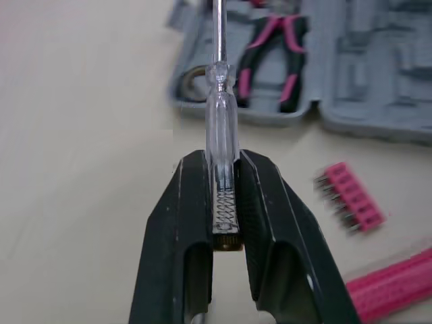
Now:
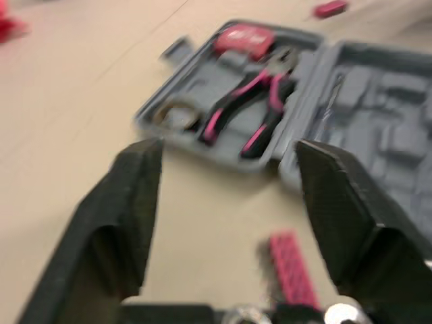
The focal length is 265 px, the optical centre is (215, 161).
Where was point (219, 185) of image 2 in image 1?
[266, 138]
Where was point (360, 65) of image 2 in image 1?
out of view
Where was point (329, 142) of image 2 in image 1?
[354, 74]
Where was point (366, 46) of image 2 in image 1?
out of view
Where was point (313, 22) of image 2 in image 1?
out of view
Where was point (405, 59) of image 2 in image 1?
out of view
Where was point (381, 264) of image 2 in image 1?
on the gripper
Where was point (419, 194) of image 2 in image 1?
out of view
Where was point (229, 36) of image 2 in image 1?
out of view
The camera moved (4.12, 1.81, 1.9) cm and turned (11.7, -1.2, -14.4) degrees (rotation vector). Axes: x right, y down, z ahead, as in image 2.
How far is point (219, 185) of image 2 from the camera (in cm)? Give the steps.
Same point in image 1: (266, 138)
Lens distortion: small
Corrected for the turn = (266, 138) rotated by (-11.7, 1.2, 14.4) degrees = (270, 206)
Parallax in x = 270 - 219 = 51 px
Pixels from centre = 270 - 215 = 55 px
Depth = (focal length * move right - pixels from centre * move ahead) / parallax = (265 * 4.12 - 55 * 1.9) / 51 = (1091.8 - 104.5) / 51 = 987.3 / 51 = 19.4 cm
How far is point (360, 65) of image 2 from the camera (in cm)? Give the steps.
Same point in image 1: out of view, so can't triangulate
Estimated depth: about 27.1 cm
